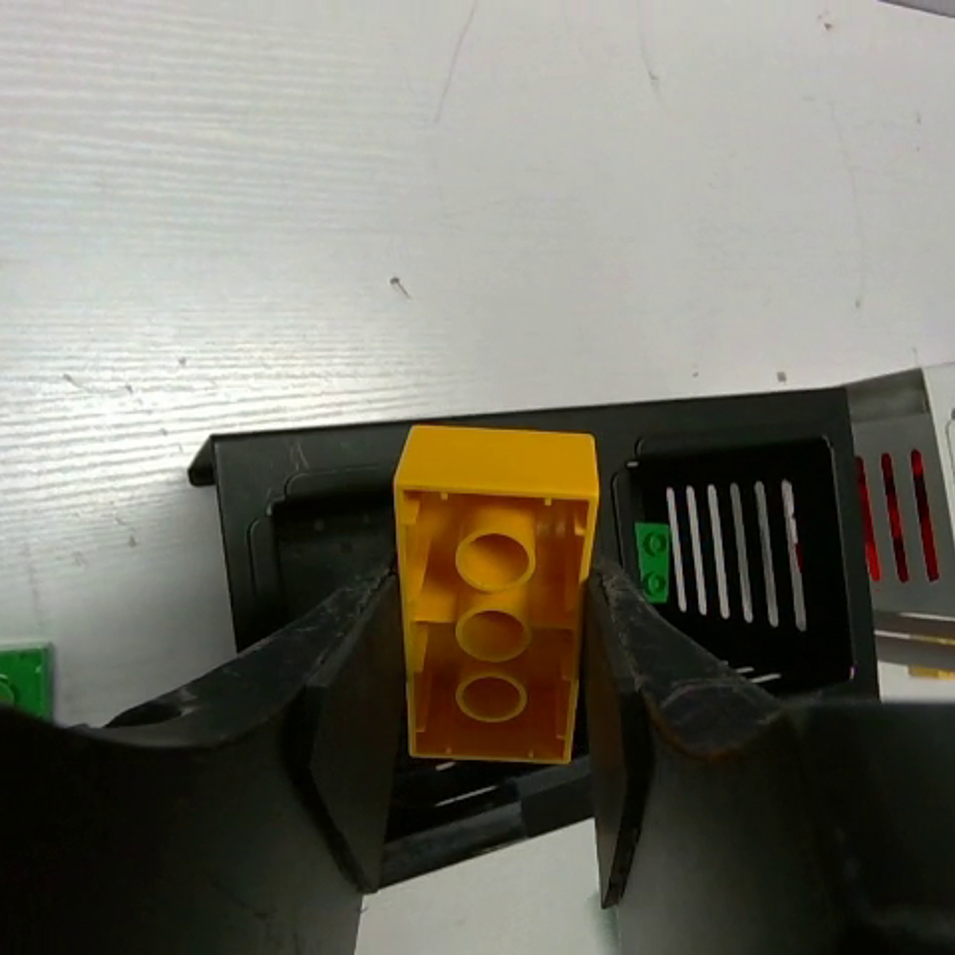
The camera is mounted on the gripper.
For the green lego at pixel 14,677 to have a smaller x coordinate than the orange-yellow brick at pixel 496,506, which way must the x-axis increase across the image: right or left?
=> Right
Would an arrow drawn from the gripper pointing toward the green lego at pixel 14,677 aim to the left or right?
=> Left
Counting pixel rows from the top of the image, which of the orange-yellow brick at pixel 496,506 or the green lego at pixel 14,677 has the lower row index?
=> The orange-yellow brick
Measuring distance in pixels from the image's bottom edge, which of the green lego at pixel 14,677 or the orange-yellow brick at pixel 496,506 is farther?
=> The orange-yellow brick
